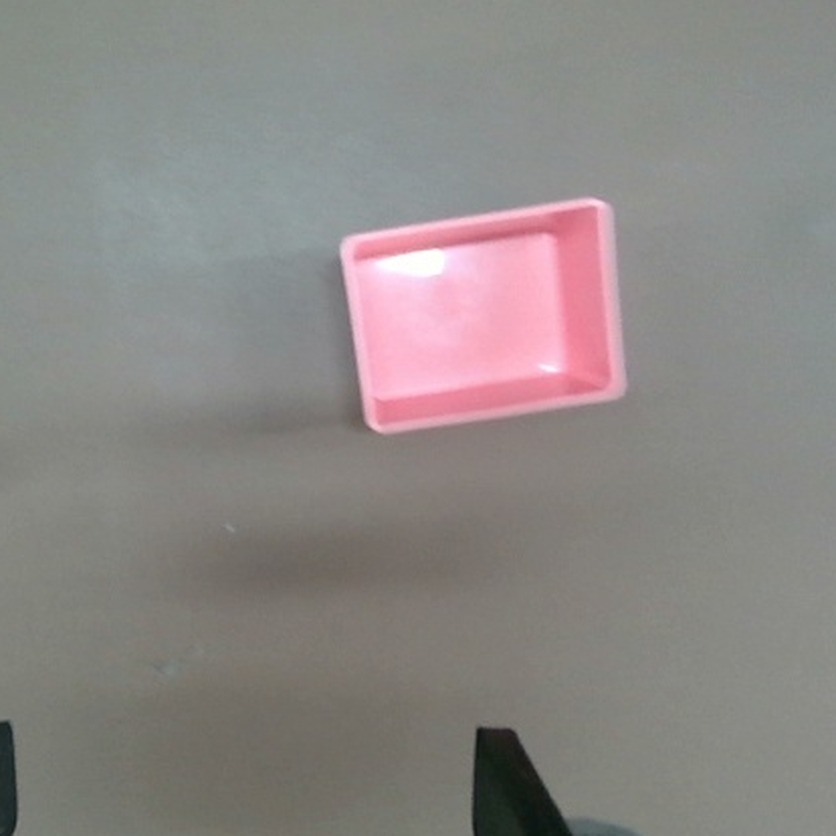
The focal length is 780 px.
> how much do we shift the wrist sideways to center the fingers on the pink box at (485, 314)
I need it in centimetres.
For the pink box at (485, 314): 13.0 centimetres right.
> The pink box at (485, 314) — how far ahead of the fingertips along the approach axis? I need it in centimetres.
Something like 34.8 centimetres.
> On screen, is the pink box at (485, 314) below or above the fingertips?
The pink box at (485, 314) appears above the fingertips in the 2D image.
